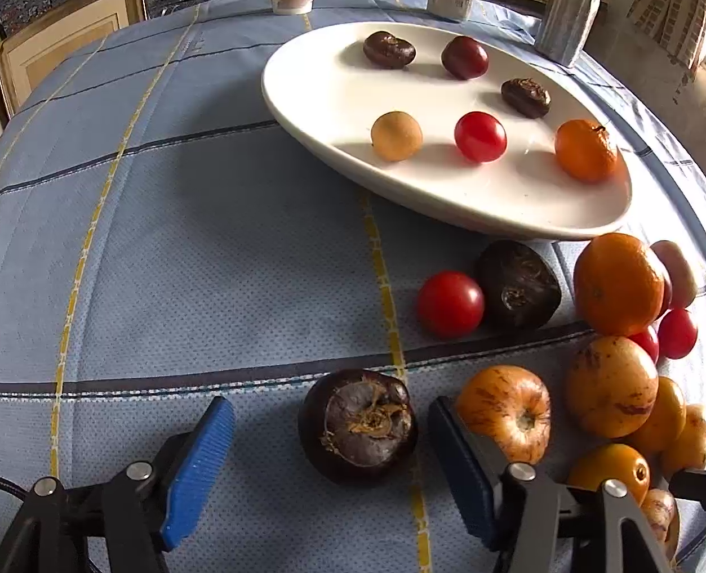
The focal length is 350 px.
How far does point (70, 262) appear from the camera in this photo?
0.146 m

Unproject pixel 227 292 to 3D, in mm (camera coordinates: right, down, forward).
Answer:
(-54, 2, 144)

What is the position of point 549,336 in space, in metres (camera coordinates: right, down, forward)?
(0.095, 0.022, 0.147)

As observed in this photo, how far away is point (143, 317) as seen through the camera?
0.135 m

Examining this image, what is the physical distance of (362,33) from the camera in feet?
0.787

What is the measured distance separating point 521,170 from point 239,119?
7.35 inches

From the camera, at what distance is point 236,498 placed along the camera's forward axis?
0.341 feet

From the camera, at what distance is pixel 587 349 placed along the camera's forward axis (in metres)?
0.119

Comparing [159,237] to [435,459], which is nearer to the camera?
[435,459]

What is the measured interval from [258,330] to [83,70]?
465mm

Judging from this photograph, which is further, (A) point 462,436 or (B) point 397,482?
(B) point 397,482

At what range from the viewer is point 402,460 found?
101mm

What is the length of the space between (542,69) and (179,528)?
52.2 centimetres

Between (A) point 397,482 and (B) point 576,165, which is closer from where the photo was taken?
(A) point 397,482

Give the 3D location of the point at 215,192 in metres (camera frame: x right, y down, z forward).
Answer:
(-0.074, -0.053, 0.174)

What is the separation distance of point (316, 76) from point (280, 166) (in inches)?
3.57

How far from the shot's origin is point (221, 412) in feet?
0.325

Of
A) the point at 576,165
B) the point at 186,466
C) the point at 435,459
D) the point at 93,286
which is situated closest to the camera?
the point at 186,466

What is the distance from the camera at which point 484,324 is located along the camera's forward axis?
0.483 ft

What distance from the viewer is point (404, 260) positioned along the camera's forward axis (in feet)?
0.523

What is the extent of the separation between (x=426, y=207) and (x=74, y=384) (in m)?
0.175

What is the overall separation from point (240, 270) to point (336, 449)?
0.297ft

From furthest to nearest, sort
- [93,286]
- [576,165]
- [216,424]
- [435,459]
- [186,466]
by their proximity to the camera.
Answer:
[576,165] → [93,286] → [435,459] → [216,424] → [186,466]
